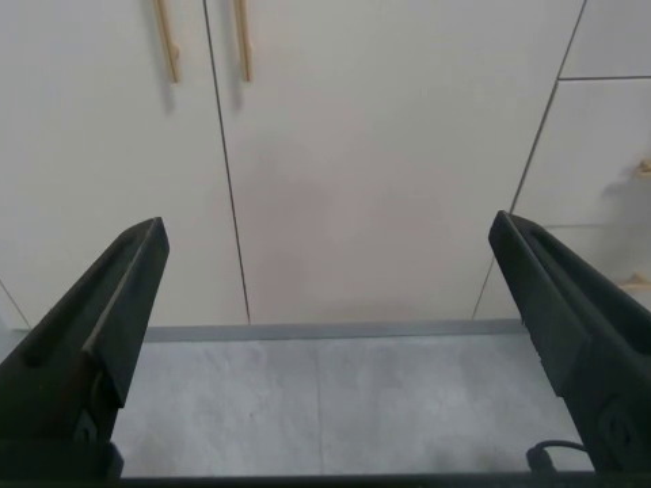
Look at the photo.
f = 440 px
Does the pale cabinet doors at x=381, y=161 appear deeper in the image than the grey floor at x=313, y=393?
nope

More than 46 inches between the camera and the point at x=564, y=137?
nope

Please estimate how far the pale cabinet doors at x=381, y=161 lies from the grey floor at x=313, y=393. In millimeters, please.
~435 millimeters

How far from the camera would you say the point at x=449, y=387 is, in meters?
The point at x=449, y=387 sits about 0.802 meters away.

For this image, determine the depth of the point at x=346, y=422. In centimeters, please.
Looks like 74.0 centimeters.

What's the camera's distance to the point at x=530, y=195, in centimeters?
The point at x=530, y=195 sits about 63.1 centimeters away.

